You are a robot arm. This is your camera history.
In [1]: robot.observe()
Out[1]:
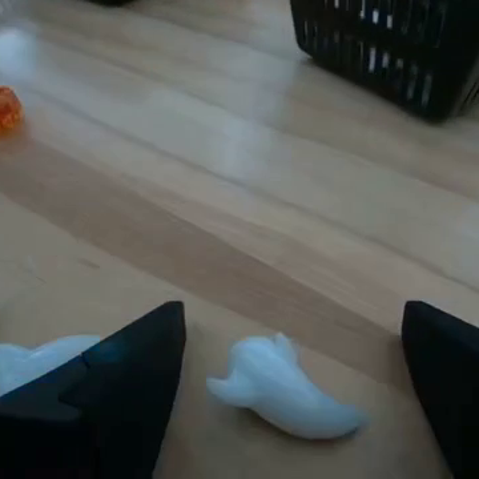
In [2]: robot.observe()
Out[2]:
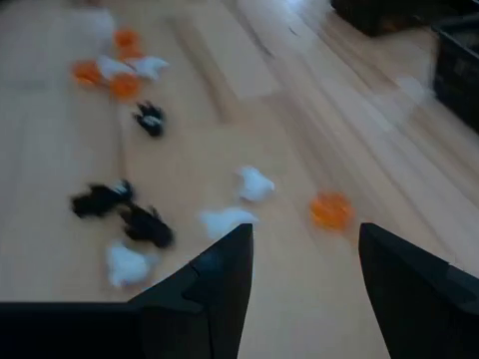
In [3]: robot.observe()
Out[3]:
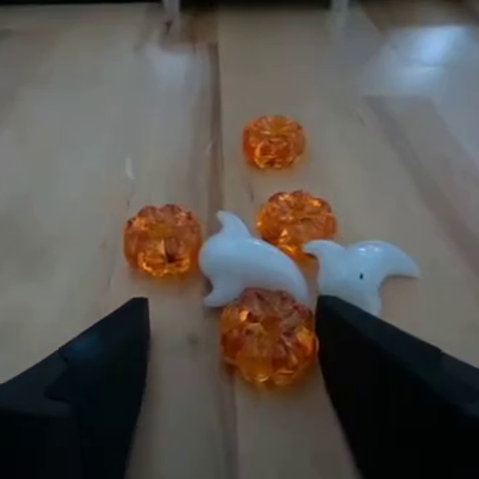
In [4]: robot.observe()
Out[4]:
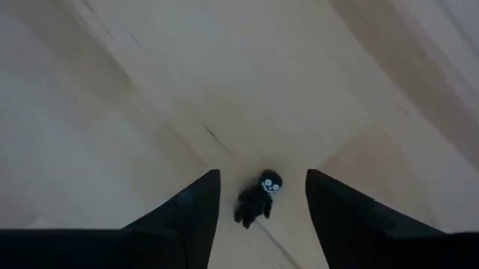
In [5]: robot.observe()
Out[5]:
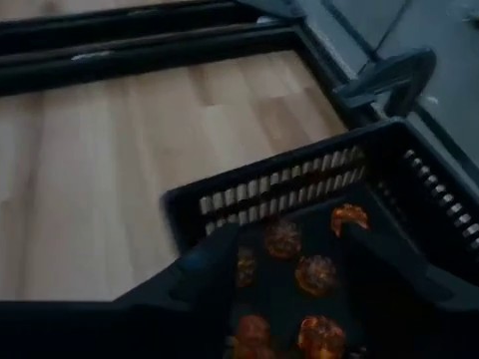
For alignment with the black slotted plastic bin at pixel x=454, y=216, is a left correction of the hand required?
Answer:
Nope.
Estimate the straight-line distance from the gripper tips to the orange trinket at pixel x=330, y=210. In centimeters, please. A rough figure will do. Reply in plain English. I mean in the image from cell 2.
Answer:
9 cm.
